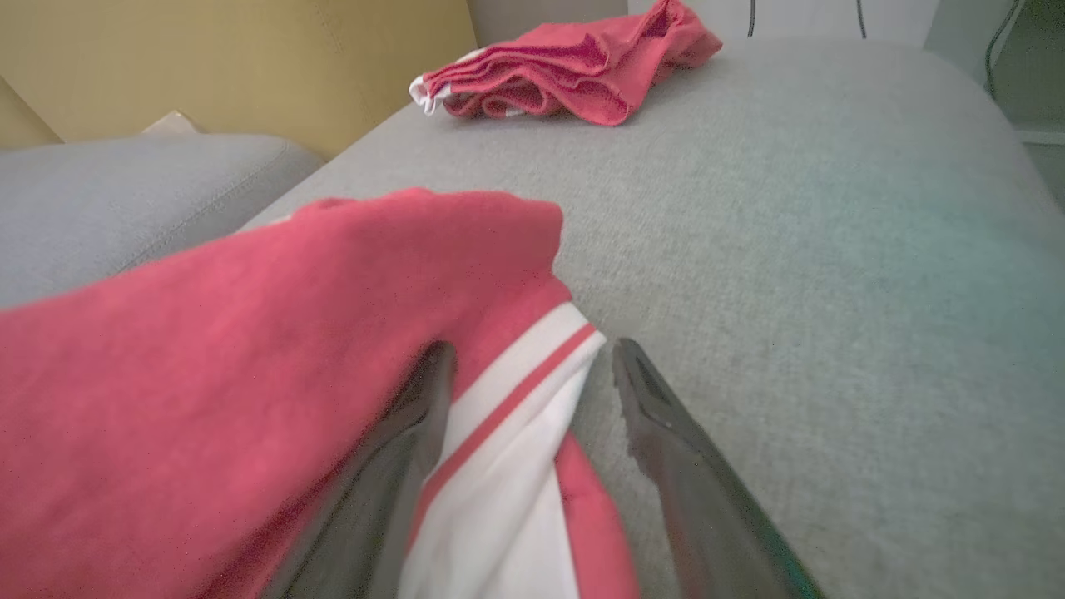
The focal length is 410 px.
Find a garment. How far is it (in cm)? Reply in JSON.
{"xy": [582, 67], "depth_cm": 22.5}
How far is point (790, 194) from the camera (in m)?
0.18
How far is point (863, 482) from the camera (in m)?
0.10
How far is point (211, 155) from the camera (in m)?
0.55
